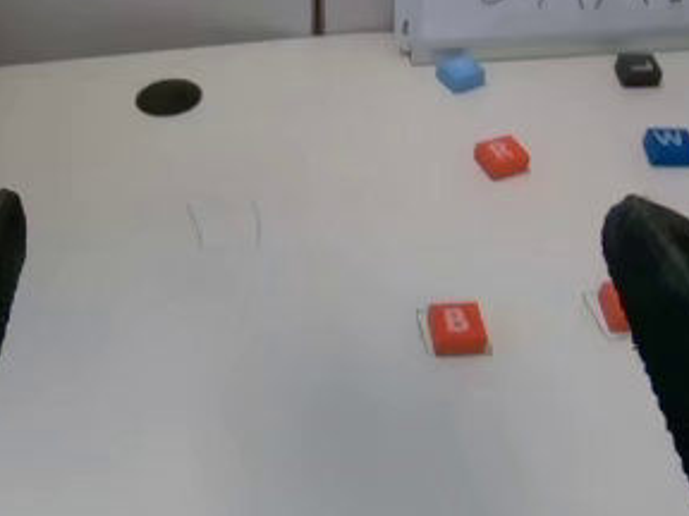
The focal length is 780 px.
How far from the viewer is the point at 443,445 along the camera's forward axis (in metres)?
0.439

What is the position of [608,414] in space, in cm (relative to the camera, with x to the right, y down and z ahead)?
(14.7, 8.8, 45.9)

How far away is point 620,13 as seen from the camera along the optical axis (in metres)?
0.719

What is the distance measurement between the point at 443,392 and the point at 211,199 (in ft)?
0.756

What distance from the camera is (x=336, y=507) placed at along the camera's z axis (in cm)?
41.0

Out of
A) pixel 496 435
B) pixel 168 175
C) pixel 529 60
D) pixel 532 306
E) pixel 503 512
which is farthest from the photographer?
pixel 529 60

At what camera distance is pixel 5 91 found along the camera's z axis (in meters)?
0.676

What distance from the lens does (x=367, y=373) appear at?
0.471 metres

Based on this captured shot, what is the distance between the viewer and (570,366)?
48.1 centimetres

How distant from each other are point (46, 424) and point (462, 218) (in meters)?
0.316

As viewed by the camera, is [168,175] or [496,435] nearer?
[496,435]

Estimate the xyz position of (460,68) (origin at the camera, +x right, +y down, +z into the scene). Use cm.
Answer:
(9.7, -16.3, 67.6)

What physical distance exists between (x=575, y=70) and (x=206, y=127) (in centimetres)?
32.8

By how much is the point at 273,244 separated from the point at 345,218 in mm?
58

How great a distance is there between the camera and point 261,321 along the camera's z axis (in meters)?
0.497

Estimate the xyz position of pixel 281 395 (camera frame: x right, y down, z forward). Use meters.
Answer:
(-0.039, 0.081, 0.457)

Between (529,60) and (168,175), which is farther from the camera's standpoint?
(529,60)

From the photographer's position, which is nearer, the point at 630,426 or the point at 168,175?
the point at 630,426

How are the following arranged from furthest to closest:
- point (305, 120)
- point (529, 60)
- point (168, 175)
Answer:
point (529, 60)
point (305, 120)
point (168, 175)

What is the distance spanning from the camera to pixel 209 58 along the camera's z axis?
714mm

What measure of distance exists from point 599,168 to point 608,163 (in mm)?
11

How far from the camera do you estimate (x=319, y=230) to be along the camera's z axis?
21.93 inches

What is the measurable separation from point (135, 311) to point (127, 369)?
0.046 metres
